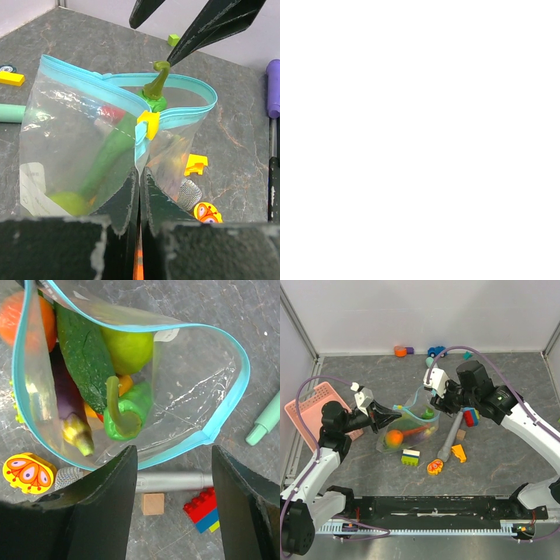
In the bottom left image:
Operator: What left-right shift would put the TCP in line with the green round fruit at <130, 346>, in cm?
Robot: Looks like 5.0cm left.
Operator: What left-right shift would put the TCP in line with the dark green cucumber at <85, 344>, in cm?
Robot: Looks like 7.4cm left.
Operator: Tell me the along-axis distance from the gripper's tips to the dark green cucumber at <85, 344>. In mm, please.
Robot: About 99mm along the axis.
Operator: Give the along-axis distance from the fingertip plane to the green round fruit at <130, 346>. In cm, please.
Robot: Still 15.6cm.
